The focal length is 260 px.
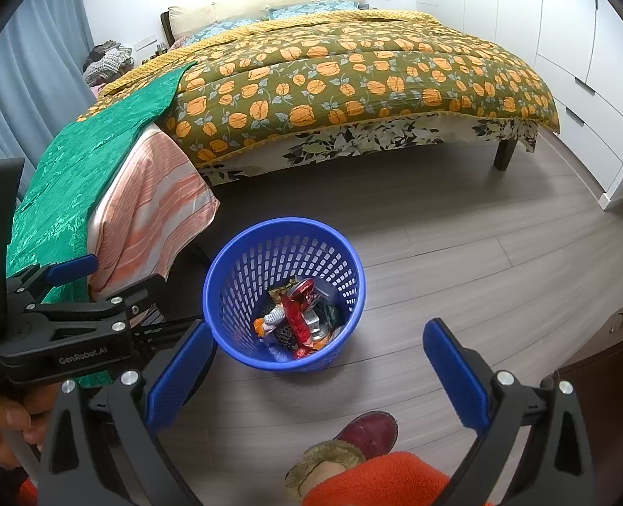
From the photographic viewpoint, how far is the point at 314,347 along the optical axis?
1.610 ft

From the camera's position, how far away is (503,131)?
598 millimetres

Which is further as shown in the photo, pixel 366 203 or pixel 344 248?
pixel 366 203

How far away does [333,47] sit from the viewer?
1.477ft

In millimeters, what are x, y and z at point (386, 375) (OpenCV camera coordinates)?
(164, 271, 502)

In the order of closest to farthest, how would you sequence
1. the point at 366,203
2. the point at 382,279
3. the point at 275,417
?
the point at 275,417 → the point at 382,279 → the point at 366,203

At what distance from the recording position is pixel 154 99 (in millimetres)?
438

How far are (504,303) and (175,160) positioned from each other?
85.6 centimetres

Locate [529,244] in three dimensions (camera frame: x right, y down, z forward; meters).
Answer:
(0.717, -0.028, 0.612)

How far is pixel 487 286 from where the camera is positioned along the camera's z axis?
1.875 feet

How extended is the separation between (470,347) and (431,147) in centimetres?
78.6

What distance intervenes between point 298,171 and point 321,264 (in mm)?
505

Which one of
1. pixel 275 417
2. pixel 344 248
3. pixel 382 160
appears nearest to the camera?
pixel 344 248

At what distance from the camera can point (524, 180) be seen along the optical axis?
761 millimetres

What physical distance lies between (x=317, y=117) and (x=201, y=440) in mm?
783

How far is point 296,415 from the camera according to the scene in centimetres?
48.1

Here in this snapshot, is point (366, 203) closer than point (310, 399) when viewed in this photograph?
No

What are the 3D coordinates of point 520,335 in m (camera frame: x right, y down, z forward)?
(0.551, 0.218, 0.480)

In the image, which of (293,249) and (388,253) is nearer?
(293,249)

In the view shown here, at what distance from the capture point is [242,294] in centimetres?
49.2

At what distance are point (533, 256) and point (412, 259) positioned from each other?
44.1 cm

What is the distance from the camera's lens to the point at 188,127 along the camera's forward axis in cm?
46.0

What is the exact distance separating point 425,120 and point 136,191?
674mm
